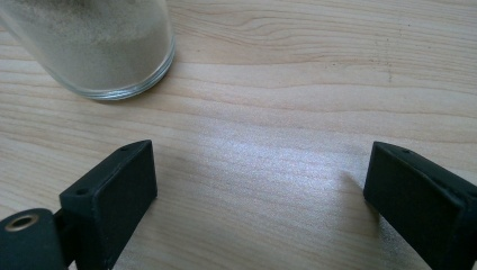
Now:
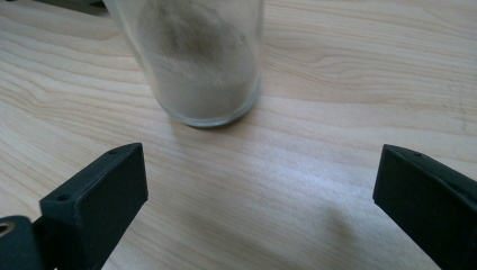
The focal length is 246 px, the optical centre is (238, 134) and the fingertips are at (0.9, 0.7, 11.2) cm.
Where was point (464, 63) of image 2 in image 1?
[389, 18]
